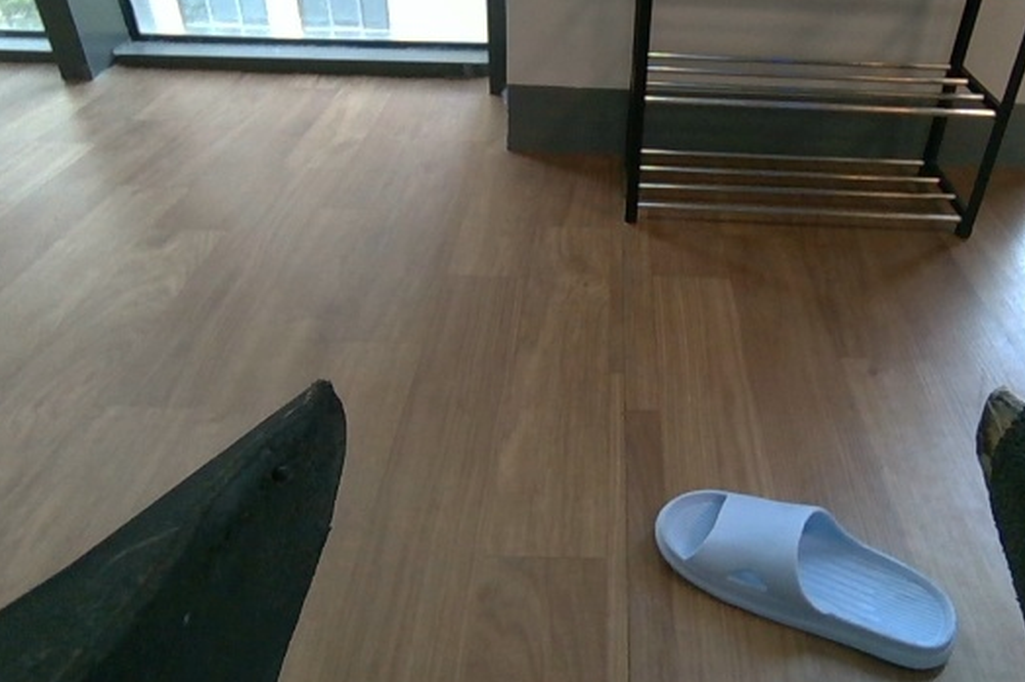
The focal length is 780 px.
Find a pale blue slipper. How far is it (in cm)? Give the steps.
Location: (777, 561)
Edges: (660, 515), (955, 621)
Apparent span = √((955 − 660)² + (621 − 515)²) = 313 px
True span ≈ 24.2 cm
Depth = focal length × true span / apparent span = 780 × 24.2 / 313 = 60.3 cm
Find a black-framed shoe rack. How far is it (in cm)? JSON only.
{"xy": [699, 184], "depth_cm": 125.4}
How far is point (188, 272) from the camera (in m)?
1.01
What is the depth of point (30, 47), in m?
1.75
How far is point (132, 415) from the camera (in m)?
0.79
